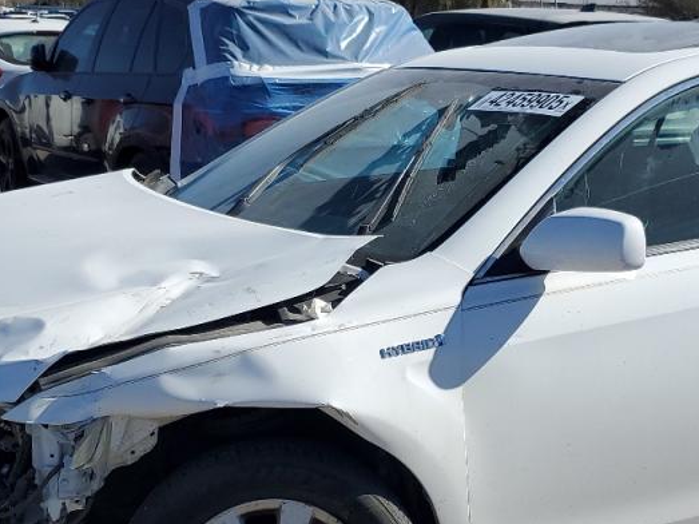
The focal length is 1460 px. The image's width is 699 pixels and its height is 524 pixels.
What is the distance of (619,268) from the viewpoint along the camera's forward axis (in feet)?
11.9

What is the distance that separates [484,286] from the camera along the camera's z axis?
3.73 metres

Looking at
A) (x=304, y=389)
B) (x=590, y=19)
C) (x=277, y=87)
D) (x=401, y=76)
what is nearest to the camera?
(x=304, y=389)

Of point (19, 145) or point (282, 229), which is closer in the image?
point (282, 229)

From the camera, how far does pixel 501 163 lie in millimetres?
4057

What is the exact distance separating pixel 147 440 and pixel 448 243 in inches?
36.8

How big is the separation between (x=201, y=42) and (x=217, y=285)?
5.76m

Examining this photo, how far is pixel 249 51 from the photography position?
9204 millimetres

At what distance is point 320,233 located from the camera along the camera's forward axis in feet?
13.5

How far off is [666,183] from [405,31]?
6331mm

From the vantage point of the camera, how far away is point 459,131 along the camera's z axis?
4.30 metres

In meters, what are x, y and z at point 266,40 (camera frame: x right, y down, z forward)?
(-0.51, -1.38, 9.32)

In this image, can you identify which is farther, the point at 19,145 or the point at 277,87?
the point at 19,145

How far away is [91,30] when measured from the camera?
35.2 ft

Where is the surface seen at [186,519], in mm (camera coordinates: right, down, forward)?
(-388, 613, 3463)

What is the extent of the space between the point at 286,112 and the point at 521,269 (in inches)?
190

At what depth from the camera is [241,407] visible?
3.45 meters

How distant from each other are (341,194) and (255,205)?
0.33 meters

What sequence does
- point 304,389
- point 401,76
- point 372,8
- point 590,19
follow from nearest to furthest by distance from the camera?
point 304,389
point 401,76
point 372,8
point 590,19

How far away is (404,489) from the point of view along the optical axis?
12.1ft

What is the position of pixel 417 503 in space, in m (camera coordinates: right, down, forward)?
(0.17, 0.61, 3.68)

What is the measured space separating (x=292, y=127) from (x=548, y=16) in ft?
28.7

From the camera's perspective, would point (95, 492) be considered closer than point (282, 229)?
Yes
